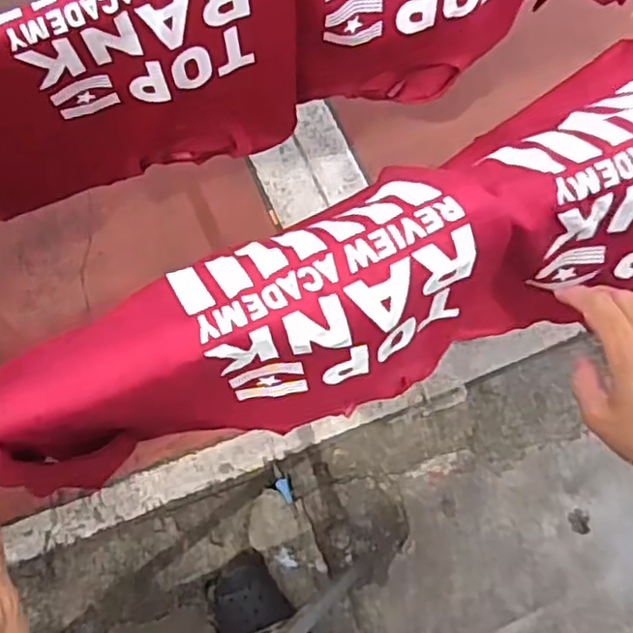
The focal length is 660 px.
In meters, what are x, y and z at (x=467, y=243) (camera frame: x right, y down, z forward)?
(0.119, -0.061, 0.557)

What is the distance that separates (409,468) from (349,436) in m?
0.116

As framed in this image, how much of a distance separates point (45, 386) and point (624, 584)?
1.115 meters

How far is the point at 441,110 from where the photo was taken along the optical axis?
140.6cm

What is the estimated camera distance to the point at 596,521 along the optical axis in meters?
1.274

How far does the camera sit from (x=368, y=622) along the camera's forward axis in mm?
1179

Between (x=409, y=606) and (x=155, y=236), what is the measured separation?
2.529 feet

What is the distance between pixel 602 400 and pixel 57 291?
0.989m

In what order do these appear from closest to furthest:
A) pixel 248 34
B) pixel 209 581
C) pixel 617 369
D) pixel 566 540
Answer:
pixel 617 369 → pixel 248 34 → pixel 209 581 → pixel 566 540

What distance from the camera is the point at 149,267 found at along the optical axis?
4.045ft

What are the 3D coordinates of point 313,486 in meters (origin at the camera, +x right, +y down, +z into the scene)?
(-0.013, 0.287, 1.205)

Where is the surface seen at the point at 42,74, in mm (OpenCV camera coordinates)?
(-273, -241, 608)

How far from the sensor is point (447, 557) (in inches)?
47.98

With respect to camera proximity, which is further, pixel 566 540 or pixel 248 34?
pixel 566 540

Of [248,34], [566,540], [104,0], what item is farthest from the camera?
[566,540]

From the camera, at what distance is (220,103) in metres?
0.770

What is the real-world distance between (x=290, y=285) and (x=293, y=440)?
28.39 inches

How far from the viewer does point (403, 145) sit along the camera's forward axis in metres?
1.405

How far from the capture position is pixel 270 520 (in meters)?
1.173

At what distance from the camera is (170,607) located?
1129mm

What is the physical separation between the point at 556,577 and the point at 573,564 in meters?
0.037

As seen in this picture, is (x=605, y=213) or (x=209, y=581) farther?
(x=209, y=581)

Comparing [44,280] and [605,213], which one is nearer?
[605,213]
